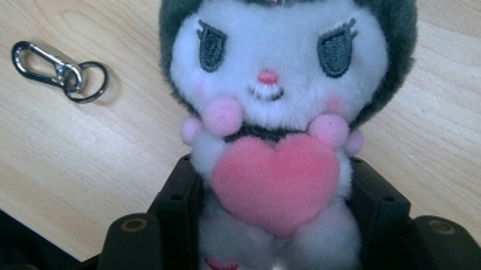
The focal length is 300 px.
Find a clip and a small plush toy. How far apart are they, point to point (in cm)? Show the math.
Clip: pixel (69, 78), depth ≈ 18.6 cm
Small plush toy: pixel (278, 125), depth ≈ 7.8 cm
Offset across the image ≈ 12.7 cm
Depth offset = 18.6 - 7.8 = 10.8 cm
Straight-line distance = sqrt(offset across the image^2 + depth offset^2) = sqrt(12.7^2 + 10.8^2) = 16.7 cm
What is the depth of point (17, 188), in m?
0.202
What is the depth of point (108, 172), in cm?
19.7
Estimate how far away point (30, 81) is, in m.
0.195
